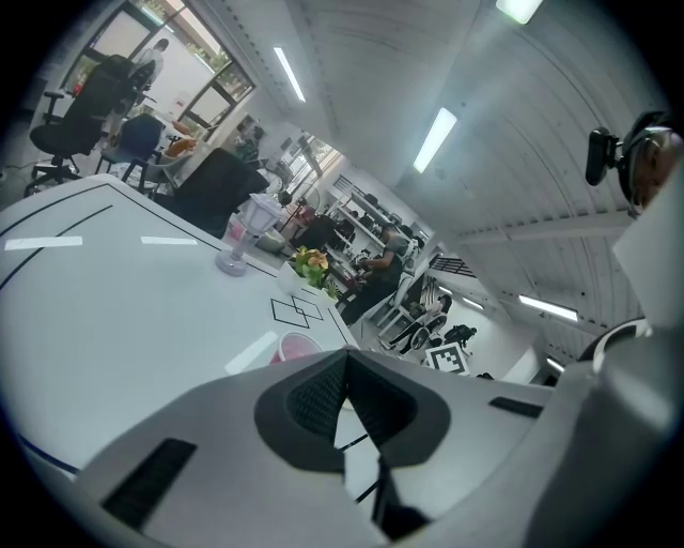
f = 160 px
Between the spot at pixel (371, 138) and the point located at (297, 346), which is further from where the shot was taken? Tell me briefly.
The spot at pixel (371, 138), by depth.
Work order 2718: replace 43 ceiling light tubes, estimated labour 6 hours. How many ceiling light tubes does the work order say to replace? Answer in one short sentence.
The work order says to replace 43 ceiling light tubes.
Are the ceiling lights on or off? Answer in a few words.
They are on.
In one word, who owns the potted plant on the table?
Unknown
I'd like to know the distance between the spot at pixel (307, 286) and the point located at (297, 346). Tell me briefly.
36 centimeters
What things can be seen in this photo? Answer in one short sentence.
There is a white table with a plant and a pink cup, a gripper, office chairs, people, shelves, windows and ceiling lights.
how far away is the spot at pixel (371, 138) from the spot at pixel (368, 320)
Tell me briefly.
~375 centimeters
